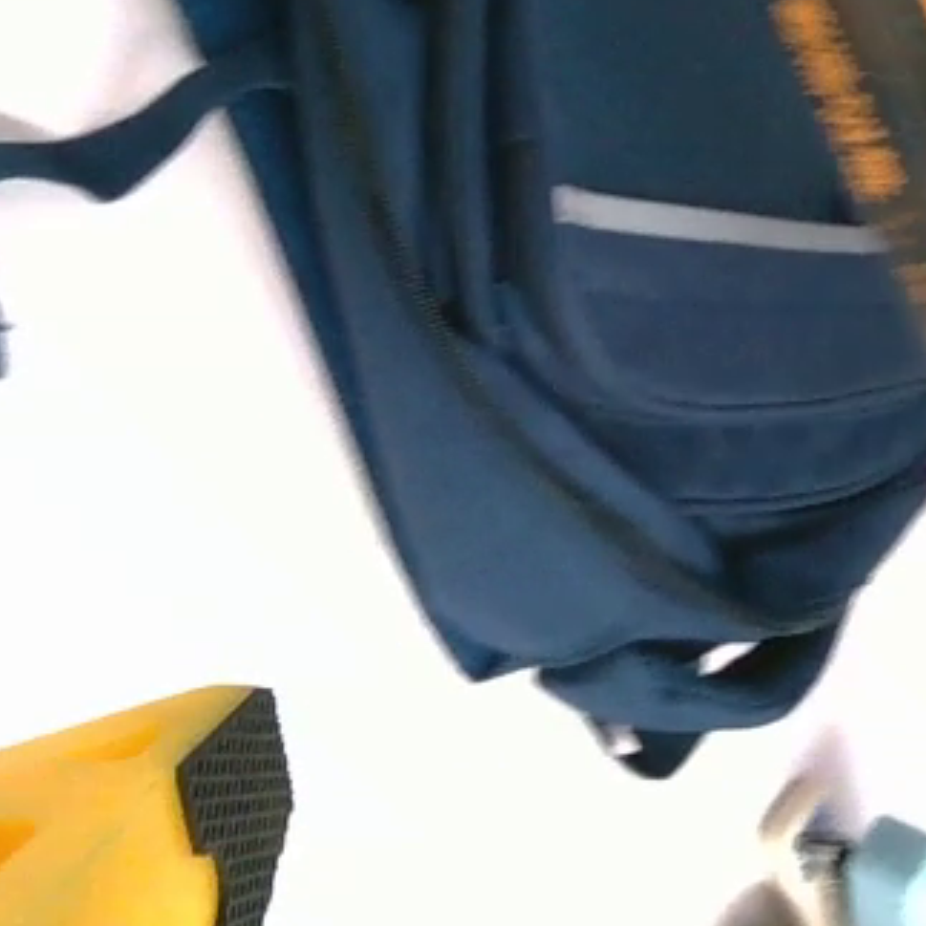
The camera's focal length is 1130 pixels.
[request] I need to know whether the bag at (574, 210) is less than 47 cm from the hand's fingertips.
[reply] Yes.
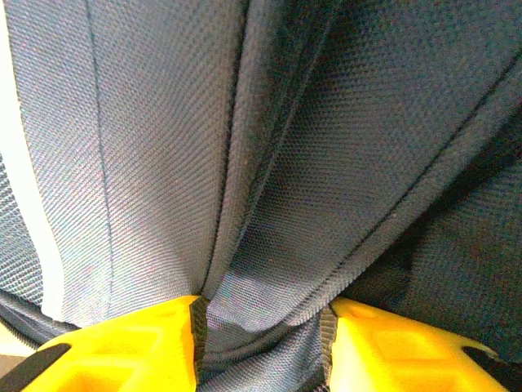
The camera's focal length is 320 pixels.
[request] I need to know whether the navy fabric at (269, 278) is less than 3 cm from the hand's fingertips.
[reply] Yes.
